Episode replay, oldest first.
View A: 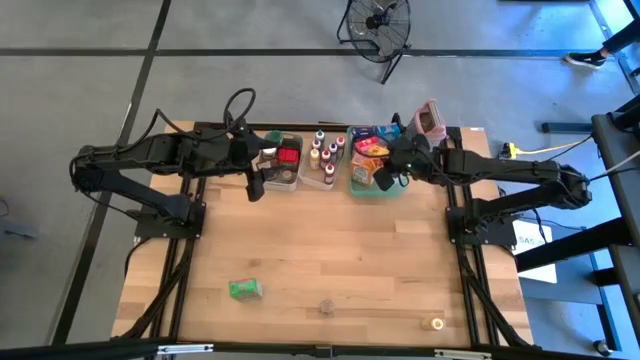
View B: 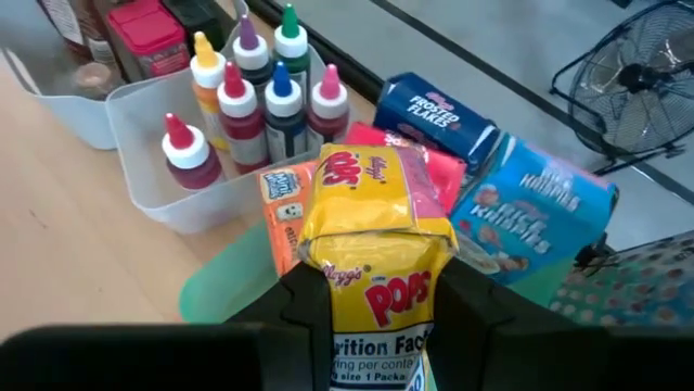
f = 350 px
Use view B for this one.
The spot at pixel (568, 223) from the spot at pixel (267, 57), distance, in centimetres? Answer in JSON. {"value_cm": 25}
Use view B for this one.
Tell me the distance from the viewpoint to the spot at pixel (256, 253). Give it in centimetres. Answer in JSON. {"value_cm": 30}
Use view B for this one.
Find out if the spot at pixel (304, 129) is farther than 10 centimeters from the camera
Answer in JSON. {"value": true}
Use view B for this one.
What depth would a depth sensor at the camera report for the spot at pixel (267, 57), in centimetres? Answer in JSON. {"value_cm": 30}
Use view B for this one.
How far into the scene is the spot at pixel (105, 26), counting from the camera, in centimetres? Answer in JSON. {"value_cm": 31}
